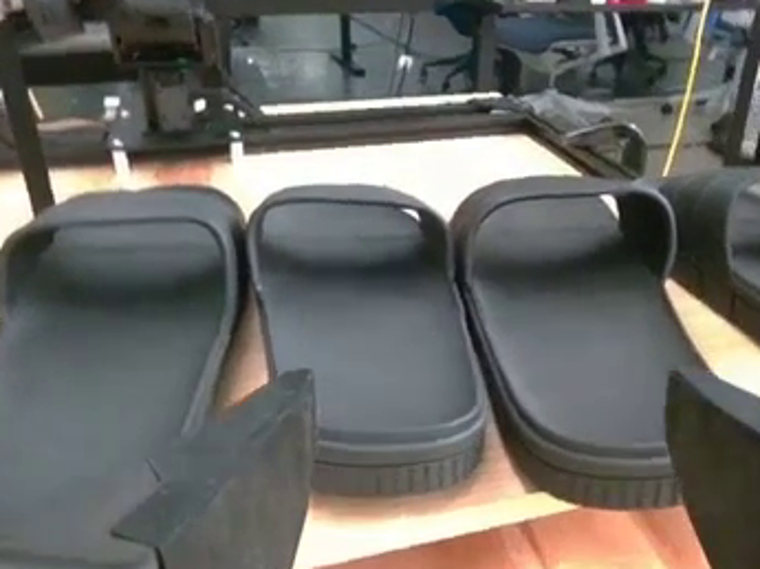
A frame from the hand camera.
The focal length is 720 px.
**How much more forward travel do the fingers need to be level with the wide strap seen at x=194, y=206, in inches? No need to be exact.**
9 inches.

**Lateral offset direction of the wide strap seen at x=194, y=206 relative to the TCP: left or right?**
From what I can see, left.

